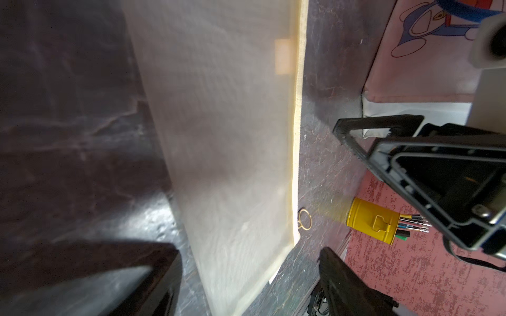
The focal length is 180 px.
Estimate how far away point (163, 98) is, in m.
0.072
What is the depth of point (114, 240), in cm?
7.1
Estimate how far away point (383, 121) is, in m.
0.168
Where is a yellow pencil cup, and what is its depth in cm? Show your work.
Position in the image: (373, 220)
Edges: (368, 234), (379, 206)
Size in the image = √((379 - 368)² + (234 - 206)²) = 30 px
True size ≈ 8.4 cm
Distance = focal length · true size / size in the image = 180 · 8.4 / 30 = 50.4 cm
